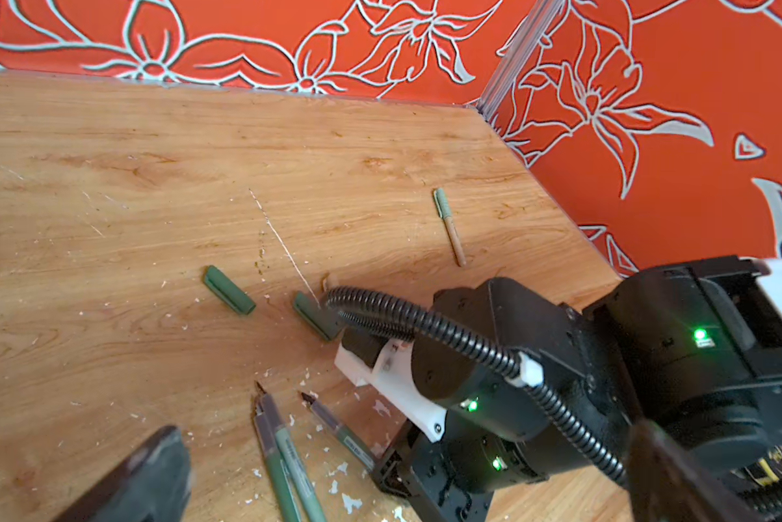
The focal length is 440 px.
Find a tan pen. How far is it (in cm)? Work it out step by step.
Location: (455, 243)
Endpoints: (435, 188), (465, 267)
Apparent size = √((465 - 435)² + (267 - 188)²) = 85 px
Actual size ≈ 13.0 cm
Depth = focal length × actual size / apparent size = 440 × 13.0 / 85 = 67.3 cm
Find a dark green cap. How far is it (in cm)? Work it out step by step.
Location: (229, 289)
Endpoints: (204, 270), (251, 312)
Apparent size = √((251 - 204)² + (312 - 270)²) = 63 px
Actual size ≈ 6.0 cm
Depth = focal length × actual size / apparent size = 440 × 6.0 / 63 = 41.9 cm
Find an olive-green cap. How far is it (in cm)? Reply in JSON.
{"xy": [315, 315], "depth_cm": 43.9}
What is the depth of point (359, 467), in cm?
36.4
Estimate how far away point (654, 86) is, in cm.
76.5
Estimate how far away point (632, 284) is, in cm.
21.7
